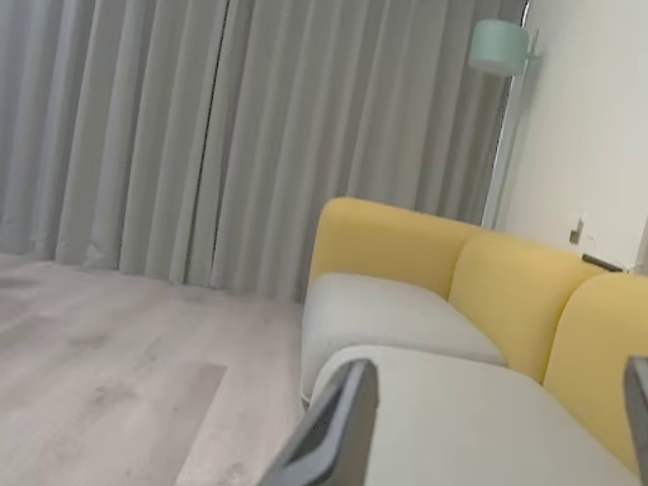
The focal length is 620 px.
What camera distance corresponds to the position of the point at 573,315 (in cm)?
152.0

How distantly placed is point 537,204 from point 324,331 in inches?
56.02

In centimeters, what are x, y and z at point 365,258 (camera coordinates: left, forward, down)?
(-19.2, 288.4, 7.0)

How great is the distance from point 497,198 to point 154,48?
191.4cm

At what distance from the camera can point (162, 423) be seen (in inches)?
70.15

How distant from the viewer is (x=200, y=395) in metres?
2.04

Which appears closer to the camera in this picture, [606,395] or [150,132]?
[606,395]

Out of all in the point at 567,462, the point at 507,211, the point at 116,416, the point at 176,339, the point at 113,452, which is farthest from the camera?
the point at 507,211

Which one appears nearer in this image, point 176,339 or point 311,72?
point 176,339

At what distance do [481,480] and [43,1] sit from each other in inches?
135.94

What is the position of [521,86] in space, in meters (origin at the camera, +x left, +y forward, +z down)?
(-1.092, 3.447, -0.882)

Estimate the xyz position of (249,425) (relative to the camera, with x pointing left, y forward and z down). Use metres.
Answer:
(0.210, 1.831, 0.522)

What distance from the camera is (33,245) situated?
3646 mm

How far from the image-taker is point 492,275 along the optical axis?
2.22 m

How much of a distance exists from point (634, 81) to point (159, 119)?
7.983ft

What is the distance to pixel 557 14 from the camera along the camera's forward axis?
3.10 m

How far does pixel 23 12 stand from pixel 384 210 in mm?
2015

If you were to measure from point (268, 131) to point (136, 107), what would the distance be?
0.65m

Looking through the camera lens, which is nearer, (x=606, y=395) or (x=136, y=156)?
(x=606, y=395)

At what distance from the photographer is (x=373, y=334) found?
5.733 feet

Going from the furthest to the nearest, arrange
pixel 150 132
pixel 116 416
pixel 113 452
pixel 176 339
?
1. pixel 150 132
2. pixel 176 339
3. pixel 116 416
4. pixel 113 452

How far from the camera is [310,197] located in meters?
3.68

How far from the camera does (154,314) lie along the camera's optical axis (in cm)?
293.8
